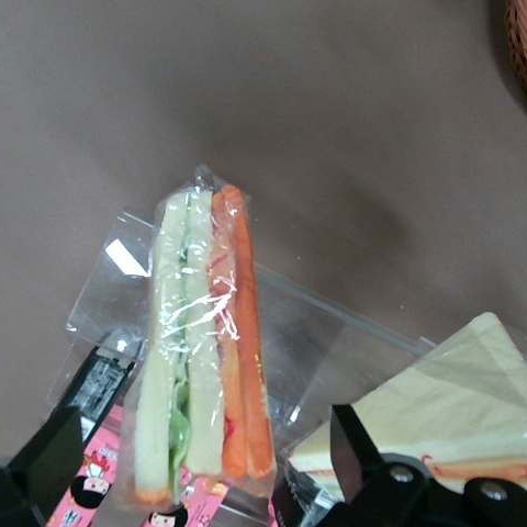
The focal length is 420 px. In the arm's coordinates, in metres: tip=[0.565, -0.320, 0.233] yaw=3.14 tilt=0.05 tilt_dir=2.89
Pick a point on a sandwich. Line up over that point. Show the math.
Sandwich: at (204, 350)
Spot straight below the gripper: (210, 404)
Error right in the picture ≈ -0.002 m
Error up in the picture ≈ 0.015 m
Picture right, in the arm's axes = (cos(yaw), sin(yaw)) = (cos(3.14), sin(3.14)) = (-1.000, 0.002)
Picture up, in the arm's axes = (-sin(yaw), cos(yaw)) = (-0.002, -1.000)
Move = error right × picture right + error up × picture up = -0.002 × (-1.000, 0.002) + 0.015 × (-0.002, -1.000) = (0.002, -0.015) m
Goal = tip + move = (0.565, -0.320) + (0.002, -0.015) = (0.567, -0.335) m
Distance to move = √(0.002² + (-0.015)²) = 0.015 m
Lined up to begin with (within 0.02 m)? 0.015 < 0.02, so yes
